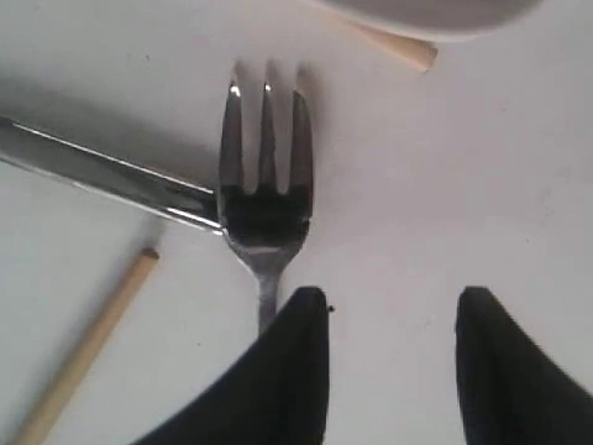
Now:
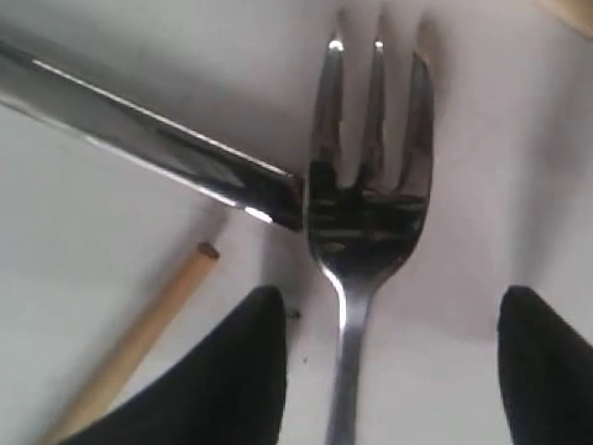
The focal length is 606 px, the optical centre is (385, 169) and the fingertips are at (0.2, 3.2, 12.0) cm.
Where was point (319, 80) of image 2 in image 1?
[224, 118]
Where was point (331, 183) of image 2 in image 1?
[239, 193]
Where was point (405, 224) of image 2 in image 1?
[297, 218]
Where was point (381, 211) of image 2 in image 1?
[278, 211]
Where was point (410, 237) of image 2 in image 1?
[298, 227]
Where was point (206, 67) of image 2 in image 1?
[137, 115]
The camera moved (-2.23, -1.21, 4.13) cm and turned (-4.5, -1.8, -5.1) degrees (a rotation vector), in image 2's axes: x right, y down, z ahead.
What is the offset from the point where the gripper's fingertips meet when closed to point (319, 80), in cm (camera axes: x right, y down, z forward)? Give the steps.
Same point in image 1: (224, 118)
Lens distortion: small
With the camera's turn undone = (224, 118) rotated by (4.5, 1.8, 5.1) degrees = (250, 57)
Disparity in x = 250 − 319 = -69 px
Pixels from centre = 250 − 385 = -135 px
Depth = (focal length × move right − pixels from centre × move ahead) ÷ disparity = (606 × (-2.23) − (-135) × 4.13) ÷ (-69) = (-1351.38 − (-557.55)) ÷ (-69) = -793.83 ÷ (-69) = 11.5 cm
Right of the camera = (x − centre x) × depth ÷ focal length = (319 − 385) × 11.5 ÷ 606 = -1.3 cm
Down from the camera = (y − centre y) × depth ÷ focal length = (80 − 169) × 11.5 ÷ 606 = -1.7 cm
Offset = (right, down, depth) − fingertips = (-1.3, -1.7, 11.5) − (0.2, 3.2, 12.0) = (-1.5, -4.9, -0.5) cm
Between the fingers? no
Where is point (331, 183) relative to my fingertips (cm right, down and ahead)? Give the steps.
Same point in image 1: (239, 193)
Lens distortion: small
With the camera's turn undone = (239, 193) rotated by (4.5, 1.8, 5.1) degrees = (259, 133)
Disparity in x = 259 − 331 = -72 px
Pixels from centre = 259 − 385 = -126 px
Depth = (focal length × move right − pixels from centre × move ahead) ÷ disparity = (606 × (-2.23) − (-126) × 4.13) ÷ (-72) = (-1351.38 − (-520.38)) ÷ (-72) = -831 ÷ (-72) = 11.5 cm
Right of the camera = (x − centre x) × depth ÷ focal length = (331 − 385) × 11.5 ÷ 606 = -1.0 cm
Down from the camera = (y − centre y) × depth ÷ focal length = (183 − 169) × 11.5 ÷ 606 = 0.3 cm
Offset = (right, down, depth) − fingertips = (-1.0, 0.3, 11.5) − (0.2, 3.2, 12.0) = (-1.2, -2.9, -0.5) cm
Between the fingers? no
